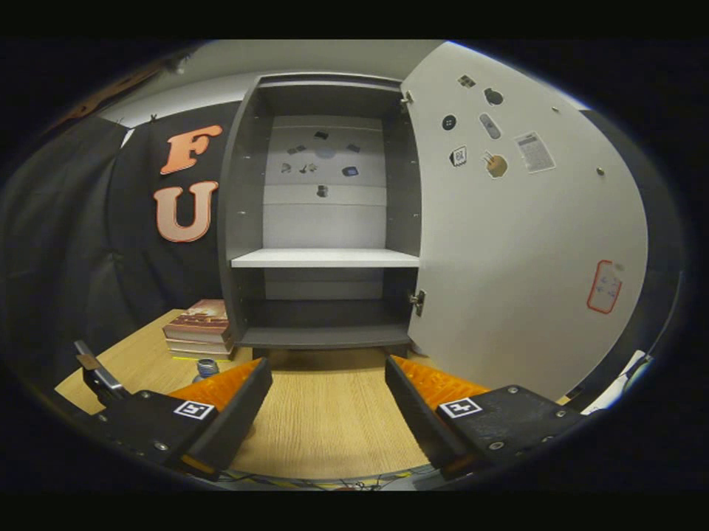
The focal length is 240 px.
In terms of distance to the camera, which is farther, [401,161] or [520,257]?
[401,161]

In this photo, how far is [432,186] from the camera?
1.302ft

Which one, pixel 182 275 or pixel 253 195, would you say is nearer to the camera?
pixel 253 195

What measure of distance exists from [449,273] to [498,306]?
123 mm

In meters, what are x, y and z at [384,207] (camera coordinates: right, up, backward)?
(0.100, 0.213, -0.740)

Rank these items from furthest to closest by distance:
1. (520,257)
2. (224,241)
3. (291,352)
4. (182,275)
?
(182,275), (291,352), (224,241), (520,257)

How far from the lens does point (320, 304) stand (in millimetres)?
707

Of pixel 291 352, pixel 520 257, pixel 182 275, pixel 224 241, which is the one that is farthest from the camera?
pixel 182 275

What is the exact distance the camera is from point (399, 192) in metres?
0.593

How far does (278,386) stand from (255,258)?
0.293 m

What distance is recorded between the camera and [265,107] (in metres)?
0.490

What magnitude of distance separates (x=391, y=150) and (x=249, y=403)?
2.446ft

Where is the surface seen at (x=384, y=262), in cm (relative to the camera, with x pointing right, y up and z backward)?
(5.9, 0.6, -45.6)

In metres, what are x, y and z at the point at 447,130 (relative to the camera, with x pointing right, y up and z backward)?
(0.164, 0.255, -0.309)

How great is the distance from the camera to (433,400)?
86 mm

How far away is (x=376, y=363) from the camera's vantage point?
0.503 metres

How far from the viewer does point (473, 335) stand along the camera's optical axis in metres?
0.294

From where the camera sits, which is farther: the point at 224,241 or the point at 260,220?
the point at 260,220

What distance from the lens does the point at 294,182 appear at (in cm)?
66.7

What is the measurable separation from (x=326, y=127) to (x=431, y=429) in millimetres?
865

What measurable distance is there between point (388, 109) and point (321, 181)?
0.365m

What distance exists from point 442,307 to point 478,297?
3.91 inches

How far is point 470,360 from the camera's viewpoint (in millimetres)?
294
